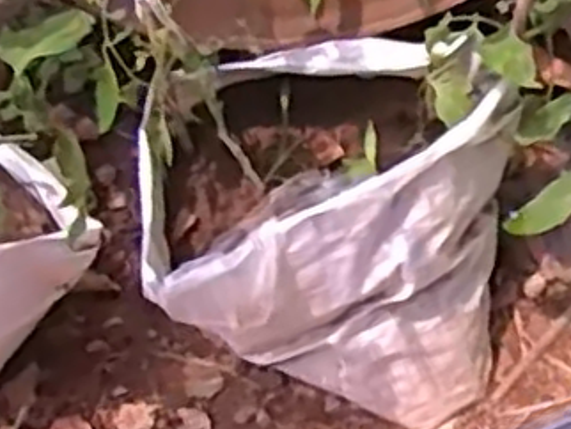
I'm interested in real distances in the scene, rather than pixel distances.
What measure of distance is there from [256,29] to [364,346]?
13.13 inches

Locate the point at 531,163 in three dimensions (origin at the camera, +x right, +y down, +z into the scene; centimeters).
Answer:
(26.0, -5.3, 107.3)

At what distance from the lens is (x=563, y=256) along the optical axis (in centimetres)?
104.7

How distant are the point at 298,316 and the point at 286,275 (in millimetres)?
47

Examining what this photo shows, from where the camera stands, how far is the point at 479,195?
904mm

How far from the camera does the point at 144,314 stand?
1.049 m

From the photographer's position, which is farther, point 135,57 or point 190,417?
point 190,417

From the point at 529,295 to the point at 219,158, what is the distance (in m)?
0.347

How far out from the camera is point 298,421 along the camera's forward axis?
0.995 metres

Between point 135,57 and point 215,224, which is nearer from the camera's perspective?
point 135,57

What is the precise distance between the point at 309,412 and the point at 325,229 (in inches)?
9.76

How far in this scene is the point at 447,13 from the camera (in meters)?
0.957

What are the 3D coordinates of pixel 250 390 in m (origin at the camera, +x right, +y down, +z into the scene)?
(-0.033, 0.172, 1.008)

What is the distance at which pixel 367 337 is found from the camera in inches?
35.73

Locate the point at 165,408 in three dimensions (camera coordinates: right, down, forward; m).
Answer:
(-0.116, 0.188, 1.006)

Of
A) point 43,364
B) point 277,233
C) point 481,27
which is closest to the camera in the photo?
point 277,233

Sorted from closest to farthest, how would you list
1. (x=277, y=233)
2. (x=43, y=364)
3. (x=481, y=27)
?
1. (x=277, y=233)
2. (x=481, y=27)
3. (x=43, y=364)

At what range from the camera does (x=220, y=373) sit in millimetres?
1026

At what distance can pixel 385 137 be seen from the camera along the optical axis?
0.984 meters

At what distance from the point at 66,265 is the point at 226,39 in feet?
0.836

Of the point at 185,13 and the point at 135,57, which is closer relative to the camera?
the point at 135,57

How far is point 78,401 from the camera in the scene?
1017 mm

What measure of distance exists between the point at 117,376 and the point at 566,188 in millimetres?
474
